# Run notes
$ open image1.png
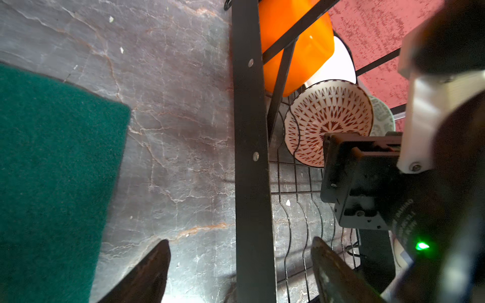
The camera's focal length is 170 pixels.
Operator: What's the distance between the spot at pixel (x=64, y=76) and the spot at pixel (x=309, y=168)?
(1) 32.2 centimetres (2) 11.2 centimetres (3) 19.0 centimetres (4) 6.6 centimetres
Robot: 1
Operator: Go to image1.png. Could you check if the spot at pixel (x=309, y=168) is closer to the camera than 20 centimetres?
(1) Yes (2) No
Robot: 2
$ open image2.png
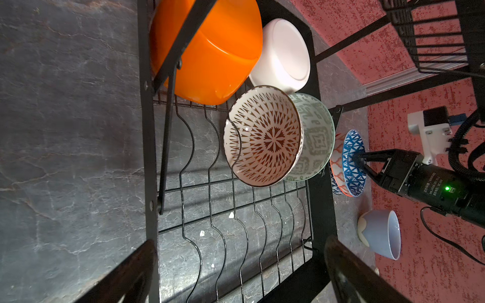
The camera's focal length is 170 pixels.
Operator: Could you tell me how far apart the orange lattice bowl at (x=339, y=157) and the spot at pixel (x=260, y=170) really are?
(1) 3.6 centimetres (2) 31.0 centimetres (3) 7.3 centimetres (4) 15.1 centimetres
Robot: 4
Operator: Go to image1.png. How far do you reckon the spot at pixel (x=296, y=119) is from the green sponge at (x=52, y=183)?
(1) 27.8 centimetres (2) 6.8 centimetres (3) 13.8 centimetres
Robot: 1
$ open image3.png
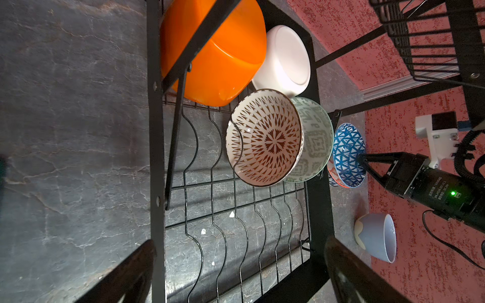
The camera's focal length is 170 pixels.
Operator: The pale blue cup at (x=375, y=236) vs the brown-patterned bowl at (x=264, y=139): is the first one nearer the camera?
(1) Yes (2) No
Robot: 2
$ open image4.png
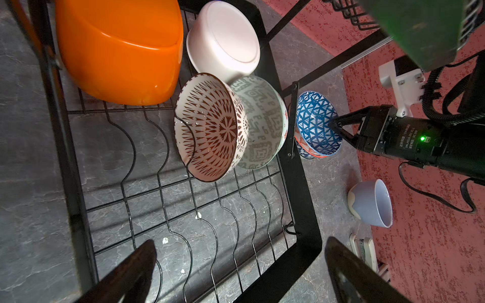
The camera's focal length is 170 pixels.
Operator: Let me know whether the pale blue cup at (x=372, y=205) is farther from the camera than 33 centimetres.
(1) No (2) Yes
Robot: 2
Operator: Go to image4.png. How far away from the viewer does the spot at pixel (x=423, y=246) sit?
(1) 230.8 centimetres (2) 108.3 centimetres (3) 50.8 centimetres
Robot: 3
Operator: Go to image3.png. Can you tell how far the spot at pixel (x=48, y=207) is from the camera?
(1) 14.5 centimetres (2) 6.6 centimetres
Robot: 1
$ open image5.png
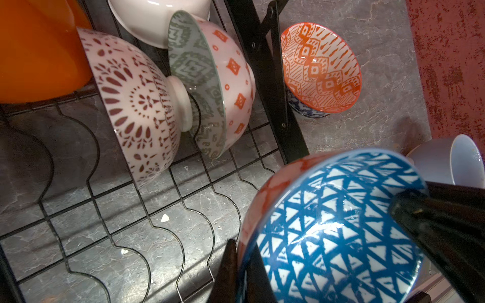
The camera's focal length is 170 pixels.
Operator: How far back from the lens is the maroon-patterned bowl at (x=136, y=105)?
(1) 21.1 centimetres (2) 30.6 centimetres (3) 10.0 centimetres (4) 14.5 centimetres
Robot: 3
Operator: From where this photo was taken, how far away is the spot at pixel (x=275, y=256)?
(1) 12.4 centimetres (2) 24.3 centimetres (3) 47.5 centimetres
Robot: 1
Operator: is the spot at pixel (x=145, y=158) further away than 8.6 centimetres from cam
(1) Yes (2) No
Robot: 1
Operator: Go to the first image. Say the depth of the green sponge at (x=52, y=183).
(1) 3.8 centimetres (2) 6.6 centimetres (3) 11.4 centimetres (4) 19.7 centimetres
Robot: 3
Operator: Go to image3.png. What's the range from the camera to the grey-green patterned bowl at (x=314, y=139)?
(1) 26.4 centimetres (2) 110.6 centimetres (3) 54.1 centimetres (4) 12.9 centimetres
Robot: 1
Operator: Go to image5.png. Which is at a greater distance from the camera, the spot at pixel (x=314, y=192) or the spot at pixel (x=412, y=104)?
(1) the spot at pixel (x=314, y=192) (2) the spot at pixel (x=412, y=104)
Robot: 2
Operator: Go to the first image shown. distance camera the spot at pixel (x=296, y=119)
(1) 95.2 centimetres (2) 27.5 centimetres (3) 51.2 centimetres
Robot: 2
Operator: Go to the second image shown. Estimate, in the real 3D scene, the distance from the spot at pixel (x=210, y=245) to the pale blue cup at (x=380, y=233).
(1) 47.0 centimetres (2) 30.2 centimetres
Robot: 1
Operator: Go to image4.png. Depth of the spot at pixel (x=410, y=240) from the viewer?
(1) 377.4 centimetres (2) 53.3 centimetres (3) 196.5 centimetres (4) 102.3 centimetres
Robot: 2
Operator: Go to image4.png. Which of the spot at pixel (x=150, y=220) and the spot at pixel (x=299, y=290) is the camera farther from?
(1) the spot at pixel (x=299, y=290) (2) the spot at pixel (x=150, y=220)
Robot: 1
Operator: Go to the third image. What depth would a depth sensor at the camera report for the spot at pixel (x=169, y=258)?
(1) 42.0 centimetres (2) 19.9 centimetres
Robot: 2
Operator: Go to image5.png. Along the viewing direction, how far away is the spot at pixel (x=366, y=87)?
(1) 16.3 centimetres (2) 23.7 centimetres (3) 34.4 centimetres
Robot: 3
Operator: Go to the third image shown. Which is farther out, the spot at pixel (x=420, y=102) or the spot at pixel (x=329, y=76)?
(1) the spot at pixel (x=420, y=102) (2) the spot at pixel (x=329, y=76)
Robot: 1
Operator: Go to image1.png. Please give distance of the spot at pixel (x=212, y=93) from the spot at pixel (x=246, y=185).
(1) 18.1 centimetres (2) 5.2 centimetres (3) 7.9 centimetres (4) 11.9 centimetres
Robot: 4
